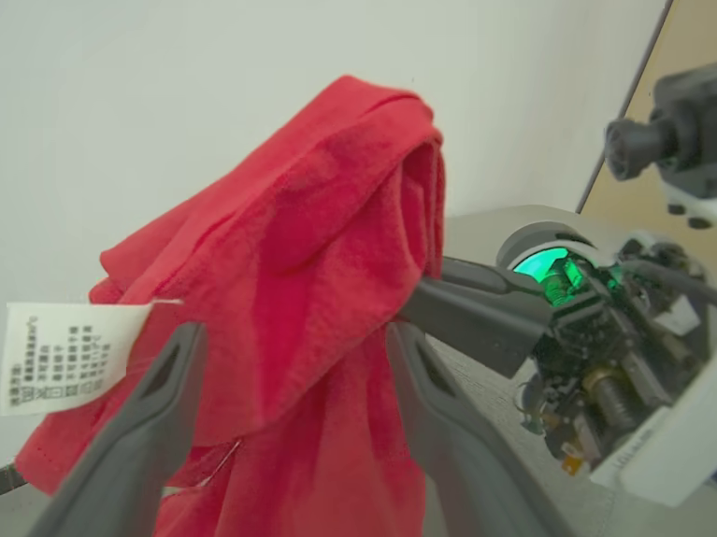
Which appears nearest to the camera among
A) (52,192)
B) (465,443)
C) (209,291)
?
(465,443)

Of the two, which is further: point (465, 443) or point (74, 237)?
point (74, 237)

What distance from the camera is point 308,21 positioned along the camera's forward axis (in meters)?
0.618

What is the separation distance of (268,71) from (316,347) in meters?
0.562

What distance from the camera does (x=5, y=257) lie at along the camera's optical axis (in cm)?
45.8

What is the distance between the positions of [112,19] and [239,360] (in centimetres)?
47.7

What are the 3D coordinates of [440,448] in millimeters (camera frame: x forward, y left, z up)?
(79, -14, -31)

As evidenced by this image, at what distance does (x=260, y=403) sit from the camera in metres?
0.133

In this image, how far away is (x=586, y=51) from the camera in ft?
4.241

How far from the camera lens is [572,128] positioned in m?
1.461

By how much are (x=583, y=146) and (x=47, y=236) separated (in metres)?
1.620

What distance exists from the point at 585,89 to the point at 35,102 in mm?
1427

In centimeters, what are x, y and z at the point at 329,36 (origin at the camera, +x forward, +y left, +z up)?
(65.4, 4.1, 33.0)

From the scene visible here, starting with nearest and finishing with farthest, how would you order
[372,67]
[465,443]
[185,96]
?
[465,443] → [185,96] → [372,67]

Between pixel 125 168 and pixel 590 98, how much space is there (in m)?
1.404

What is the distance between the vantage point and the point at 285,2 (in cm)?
58.1

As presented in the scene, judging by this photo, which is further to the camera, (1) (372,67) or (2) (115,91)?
(1) (372,67)

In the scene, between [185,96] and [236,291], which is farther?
[185,96]

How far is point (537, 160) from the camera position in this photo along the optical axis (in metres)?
1.380

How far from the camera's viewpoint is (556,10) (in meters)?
1.092

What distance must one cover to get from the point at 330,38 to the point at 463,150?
474 millimetres

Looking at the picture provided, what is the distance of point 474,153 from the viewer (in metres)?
1.087

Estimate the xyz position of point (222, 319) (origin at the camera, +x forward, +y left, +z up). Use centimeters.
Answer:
(12.7, 3.8, -1.5)
